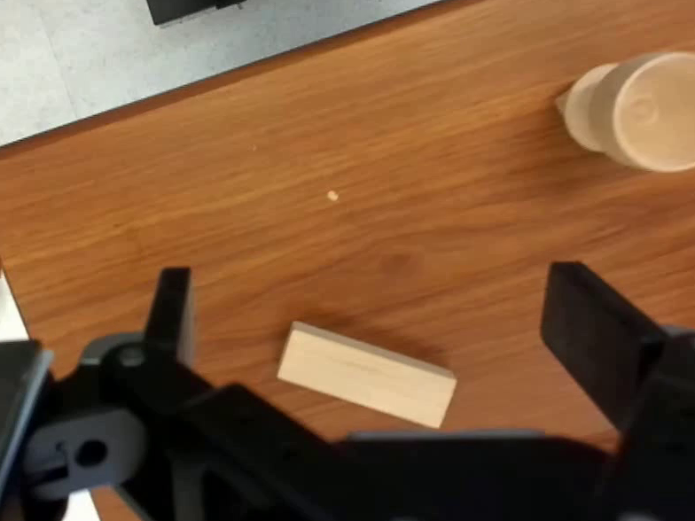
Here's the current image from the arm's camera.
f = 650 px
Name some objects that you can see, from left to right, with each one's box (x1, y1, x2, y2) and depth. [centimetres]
1. wooden block: [277, 322, 457, 428], 34.6 cm
2. beige round object: [557, 63, 618, 152], 29.2 cm

